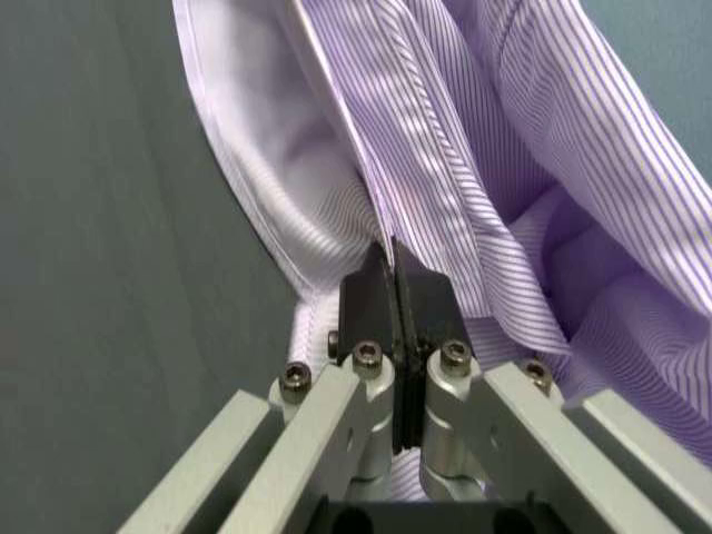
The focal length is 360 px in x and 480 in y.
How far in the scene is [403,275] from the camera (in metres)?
0.125

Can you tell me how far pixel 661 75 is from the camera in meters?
0.375

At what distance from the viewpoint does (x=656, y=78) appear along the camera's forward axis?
37.7 centimetres

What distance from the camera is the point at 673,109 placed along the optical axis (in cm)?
37.6

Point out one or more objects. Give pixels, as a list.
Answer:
- lilac striped shirt (490, 134)

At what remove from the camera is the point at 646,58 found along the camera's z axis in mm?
378

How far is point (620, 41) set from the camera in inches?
15.16
